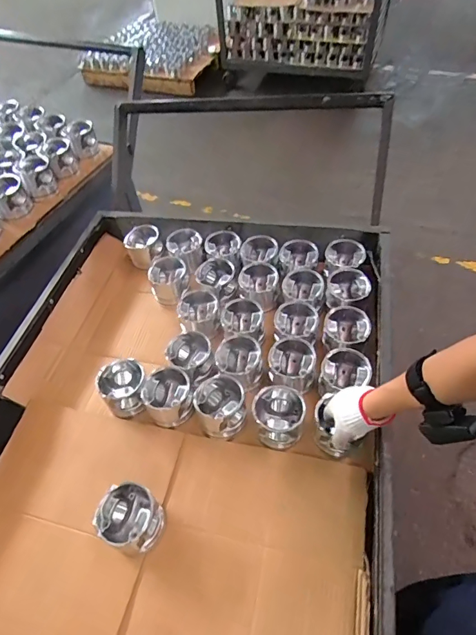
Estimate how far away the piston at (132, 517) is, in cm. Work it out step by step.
Opposite edges: (99, 502), (161, 533)
True size ≈ 11.5 cm
Size in the image = √((161 - 99)² + (533 - 502)²) = 69 px
Focal length ≈ 400 px
Distance = focal length × true size / size in the image = 400 × 11.5 / 69 = 66.7 cm
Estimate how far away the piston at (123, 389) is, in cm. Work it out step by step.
Opposite edges: (123, 359), (123, 418)
True size ≈ 12.1 cm
Size in the image = 418 - 359 = 59 px
Distance = focal length × true size / size in the image = 400 × 12.1 / 59 = 82.0 cm
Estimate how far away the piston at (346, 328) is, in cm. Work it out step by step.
Opposite edges: (322, 328), (372, 328)
True size ≈ 10.5 cm
Size in the image = 372 - 322 = 50 px
Distance = focal length × true size / size in the image = 400 × 10.5 / 50 = 84.0 cm
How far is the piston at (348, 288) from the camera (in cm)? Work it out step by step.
Opposite edges: (326, 288), (372, 288)
True size ≈ 10.5 cm
Size in the image = 372 - 326 = 46 px
Distance = focal length × true size / size in the image = 400 × 10.5 / 46 = 91.3 cm
